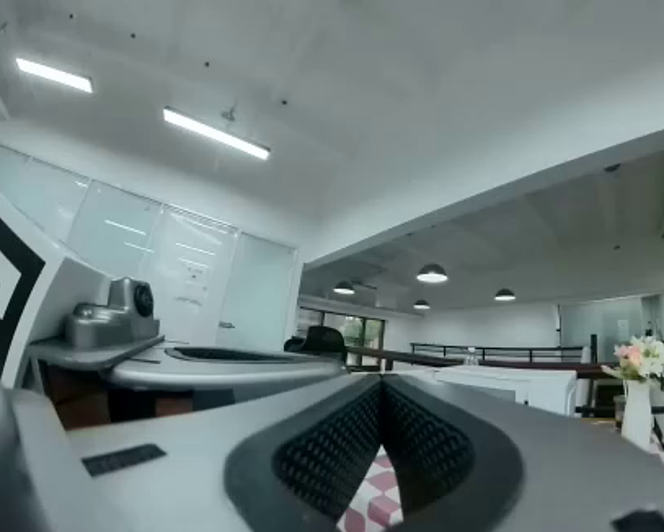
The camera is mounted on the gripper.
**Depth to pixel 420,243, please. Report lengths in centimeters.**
Approximately 477.2 centimeters.

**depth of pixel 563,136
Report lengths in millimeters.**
It's about 982 millimeters away.

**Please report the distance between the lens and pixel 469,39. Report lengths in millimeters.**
The camera is 1546 millimeters from pixel 469,39.

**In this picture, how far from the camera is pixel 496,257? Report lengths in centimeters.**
Maybe 450.6 centimeters.

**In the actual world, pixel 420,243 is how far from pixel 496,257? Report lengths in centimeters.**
Just about 176.5 centimeters.

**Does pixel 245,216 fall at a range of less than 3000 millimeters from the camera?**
No.

